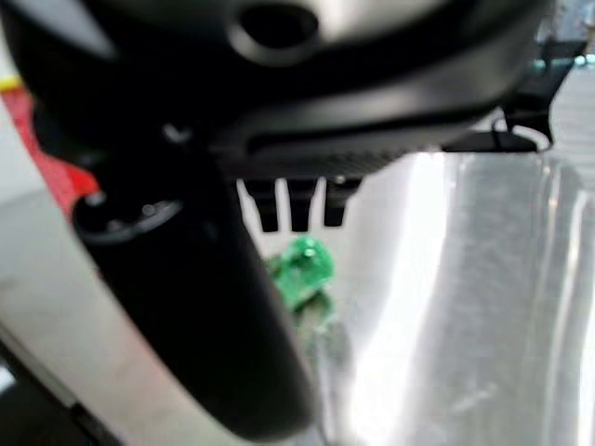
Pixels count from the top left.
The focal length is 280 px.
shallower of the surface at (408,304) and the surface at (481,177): The surface at (408,304)
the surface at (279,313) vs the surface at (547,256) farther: The surface at (547,256)
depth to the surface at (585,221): 30.9 centimetres
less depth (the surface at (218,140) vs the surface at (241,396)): The surface at (218,140)
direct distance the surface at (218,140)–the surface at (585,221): 42.4 centimetres
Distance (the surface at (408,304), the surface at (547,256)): 15.2 centimetres
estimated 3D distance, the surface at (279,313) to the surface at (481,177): 49.3 centimetres
